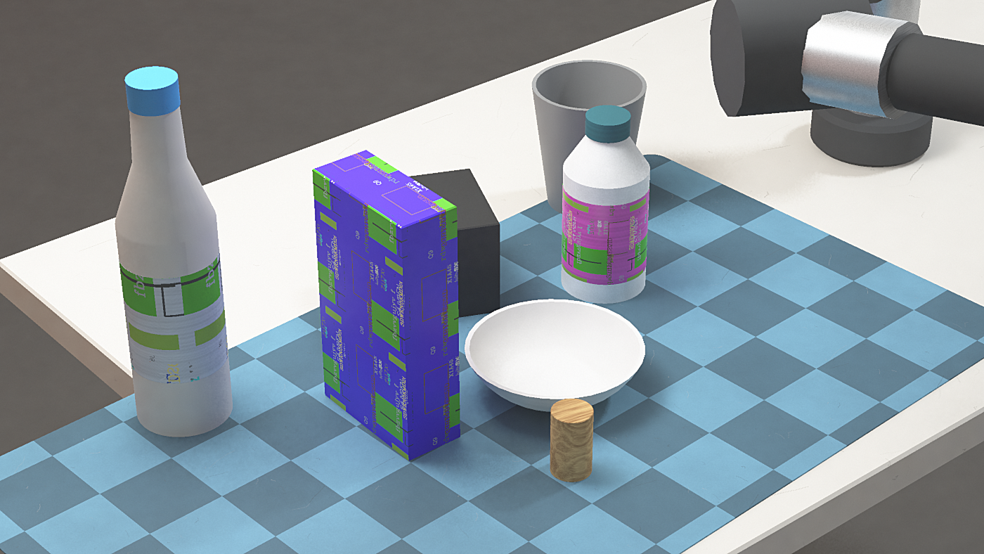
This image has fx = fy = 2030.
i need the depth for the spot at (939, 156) Close to 5.1 feet.
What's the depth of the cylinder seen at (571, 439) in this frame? 3.9 feet.
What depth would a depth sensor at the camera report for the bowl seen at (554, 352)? I'd say 4.3 feet.
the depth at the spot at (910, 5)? Maybe 4.9 feet.
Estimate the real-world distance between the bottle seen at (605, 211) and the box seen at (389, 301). I'd say 0.7 feet.
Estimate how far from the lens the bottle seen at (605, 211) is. The bottle seen at (605, 211) sits about 4.4 feet away.
